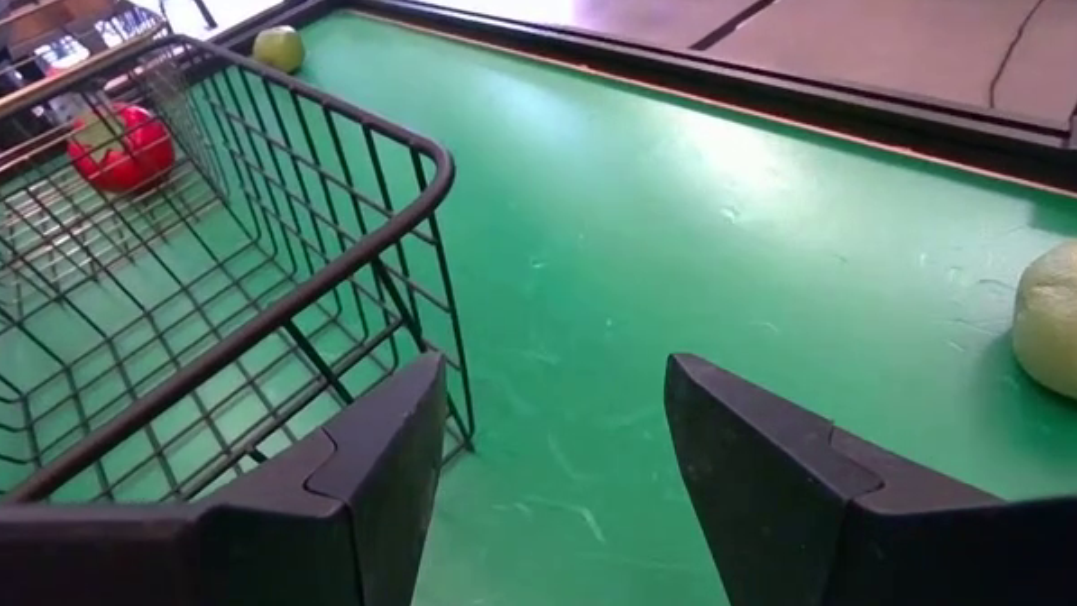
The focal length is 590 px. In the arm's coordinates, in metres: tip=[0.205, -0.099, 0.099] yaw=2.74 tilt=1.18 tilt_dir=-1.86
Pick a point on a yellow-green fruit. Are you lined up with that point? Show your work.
Yellow-green fruit: pixel (1052, 332)
Where the gripper would land, going straight down: (639, 595)
Gap right in the picture ≈ 0.141 m
Gap up in the picture ≈ 0.057 m
Picture right, in the arm's axes = (cos(yaw), sin(yaw)) = (cos(2.74), sin(2.74)) = (-0.920, 0.391)
Picture up, in the arm's axes = (-sin(yaw), cos(yaw)) = (-0.391, -0.920)
Move = gap right * picture right + gap up * picture up = 0.141 * (-0.920, 0.391) + 0.057 * (-0.391, -0.920) = (-0.152, 0.003) m
Goal = tip + move = (0.205, -0.099) + (-0.152, 0.003) = (0.053, -0.096) m
Distance to move = sqrt((-0.152)^2 + 0.003^2) = 0.152 m
Lined up (within 0.02 m)? 0.152 >= 0.02, so no
